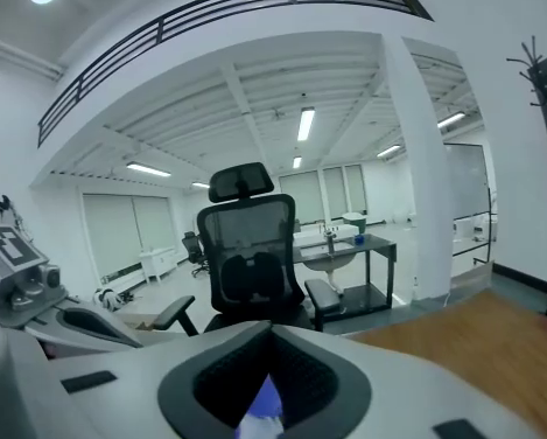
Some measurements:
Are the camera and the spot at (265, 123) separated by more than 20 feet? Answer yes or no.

no

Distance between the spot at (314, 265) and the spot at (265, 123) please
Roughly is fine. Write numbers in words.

nine feet

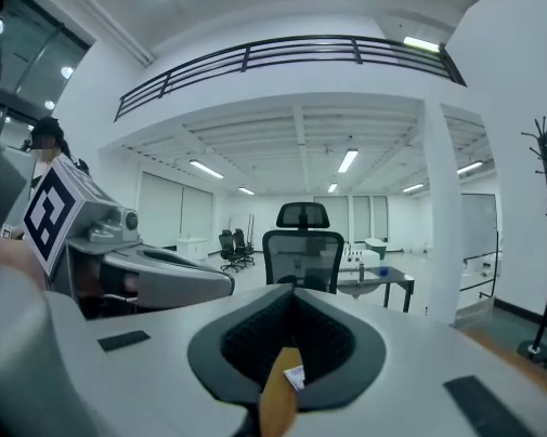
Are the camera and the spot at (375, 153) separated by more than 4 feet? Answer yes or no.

yes

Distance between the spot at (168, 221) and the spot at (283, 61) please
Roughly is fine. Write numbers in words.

seventeen feet

